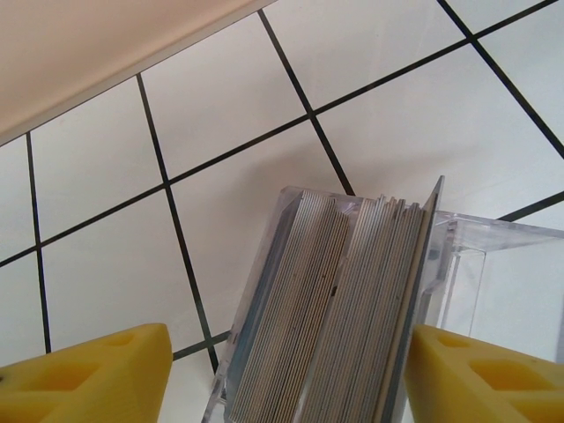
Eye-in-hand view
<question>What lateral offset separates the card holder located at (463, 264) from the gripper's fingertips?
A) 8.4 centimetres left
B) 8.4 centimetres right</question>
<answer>B</answer>
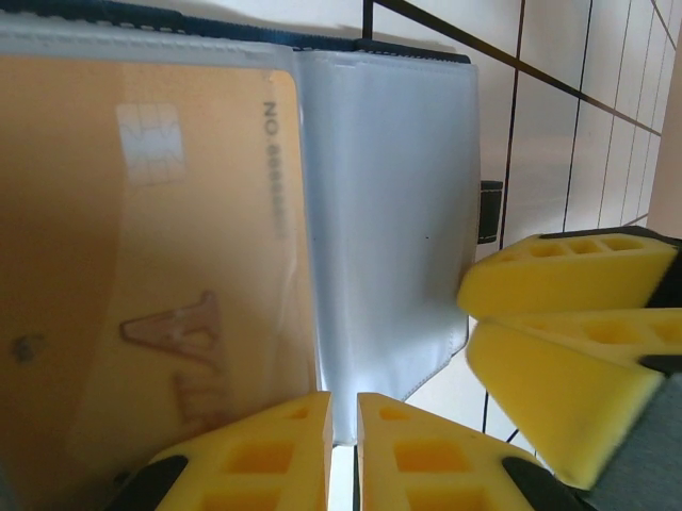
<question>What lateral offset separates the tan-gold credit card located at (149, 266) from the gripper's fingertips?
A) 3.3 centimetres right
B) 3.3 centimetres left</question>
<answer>B</answer>
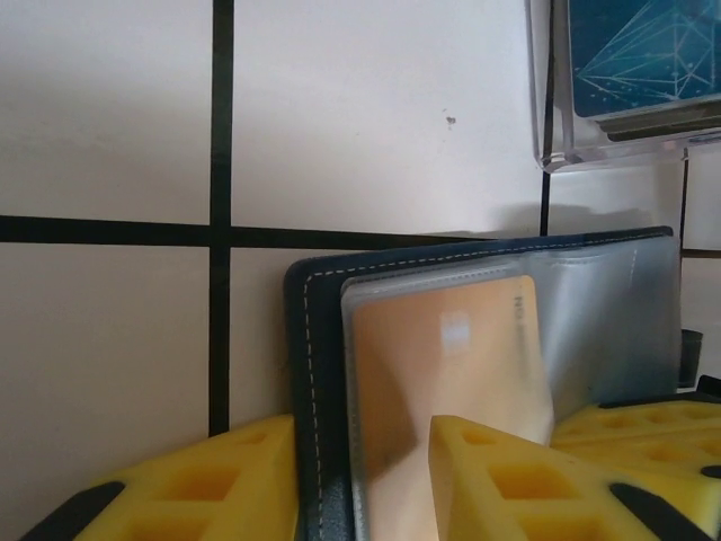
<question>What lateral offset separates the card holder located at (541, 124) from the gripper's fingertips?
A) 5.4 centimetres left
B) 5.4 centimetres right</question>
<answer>B</answer>
